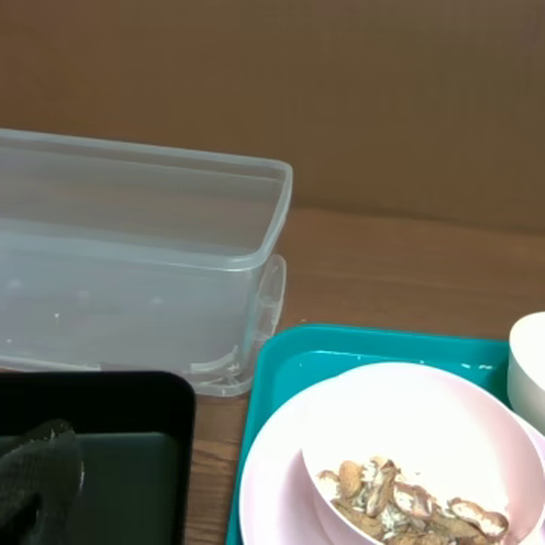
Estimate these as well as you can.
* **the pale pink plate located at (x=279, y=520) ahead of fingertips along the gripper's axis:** 0.093 m
